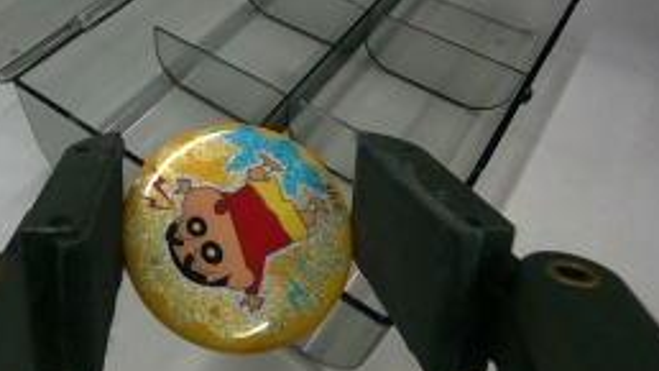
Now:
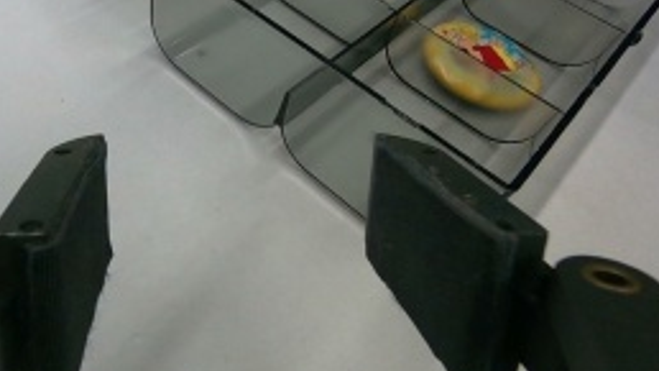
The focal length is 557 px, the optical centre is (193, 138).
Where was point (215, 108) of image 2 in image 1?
hidden
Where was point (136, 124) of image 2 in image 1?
hidden
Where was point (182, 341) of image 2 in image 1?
out of view
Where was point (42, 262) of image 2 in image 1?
on the gripper
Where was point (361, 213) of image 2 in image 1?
hidden
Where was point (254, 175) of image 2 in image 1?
hidden
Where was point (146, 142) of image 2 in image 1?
hidden
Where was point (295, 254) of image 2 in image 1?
out of view
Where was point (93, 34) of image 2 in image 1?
out of view
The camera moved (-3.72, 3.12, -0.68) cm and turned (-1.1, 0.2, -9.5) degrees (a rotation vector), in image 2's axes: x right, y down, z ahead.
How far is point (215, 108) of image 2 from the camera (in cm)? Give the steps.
Match in image 1: hidden, so can't triangulate
Depth ≈ 19.1 cm
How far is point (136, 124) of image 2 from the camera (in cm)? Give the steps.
Match in image 1: hidden, so can't triangulate
Depth ≈ 18.4 cm
